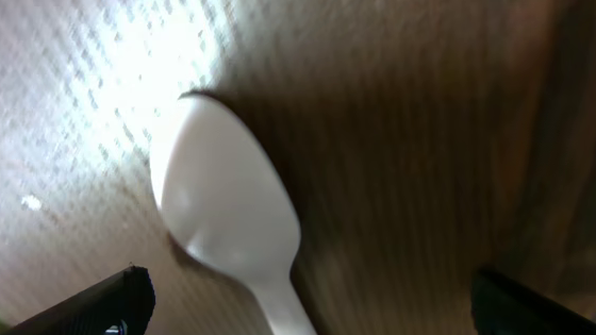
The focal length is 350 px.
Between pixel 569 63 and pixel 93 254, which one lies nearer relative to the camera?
pixel 569 63

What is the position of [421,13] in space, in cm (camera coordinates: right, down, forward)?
(2.3, -2.8, 6.2)

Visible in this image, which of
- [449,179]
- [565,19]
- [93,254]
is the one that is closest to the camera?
[565,19]

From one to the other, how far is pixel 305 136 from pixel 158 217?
0.050 metres

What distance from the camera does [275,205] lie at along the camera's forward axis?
0.282ft

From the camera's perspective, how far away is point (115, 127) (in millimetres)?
84

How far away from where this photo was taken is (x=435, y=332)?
11.1 cm

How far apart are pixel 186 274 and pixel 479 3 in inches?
4.16

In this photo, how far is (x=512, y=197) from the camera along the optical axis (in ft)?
0.263

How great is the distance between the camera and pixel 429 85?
69mm

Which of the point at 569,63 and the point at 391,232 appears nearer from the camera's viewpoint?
the point at 569,63

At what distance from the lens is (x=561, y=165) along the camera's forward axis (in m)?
0.074

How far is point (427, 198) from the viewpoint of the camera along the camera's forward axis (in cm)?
8.3

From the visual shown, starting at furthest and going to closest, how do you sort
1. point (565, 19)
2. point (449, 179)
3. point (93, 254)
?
point (93, 254) → point (449, 179) → point (565, 19)

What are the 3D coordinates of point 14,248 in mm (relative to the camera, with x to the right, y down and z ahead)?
(-93, 26, 115)

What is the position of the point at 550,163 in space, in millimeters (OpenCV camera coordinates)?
(56, -1, 74)

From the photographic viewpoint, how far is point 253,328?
12.2cm

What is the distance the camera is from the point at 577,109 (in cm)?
6.7

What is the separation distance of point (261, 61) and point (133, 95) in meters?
0.031

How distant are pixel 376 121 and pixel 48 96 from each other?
0.249ft

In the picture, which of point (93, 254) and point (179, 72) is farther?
point (93, 254)

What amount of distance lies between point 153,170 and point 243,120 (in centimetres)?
2.8

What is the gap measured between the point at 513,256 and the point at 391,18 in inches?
2.77
